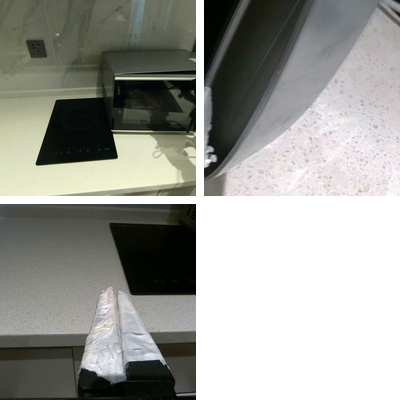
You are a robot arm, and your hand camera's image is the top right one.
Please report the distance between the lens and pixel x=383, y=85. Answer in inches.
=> 16.2in
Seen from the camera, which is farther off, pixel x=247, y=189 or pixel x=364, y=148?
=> Pixel x=364, y=148
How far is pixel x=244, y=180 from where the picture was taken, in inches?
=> 11.7in
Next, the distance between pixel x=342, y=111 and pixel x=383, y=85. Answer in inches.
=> 2.7in
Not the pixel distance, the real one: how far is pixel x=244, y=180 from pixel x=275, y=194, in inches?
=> 1.1in
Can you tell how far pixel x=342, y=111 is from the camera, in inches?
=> 14.6in
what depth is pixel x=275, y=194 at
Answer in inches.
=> 11.9in
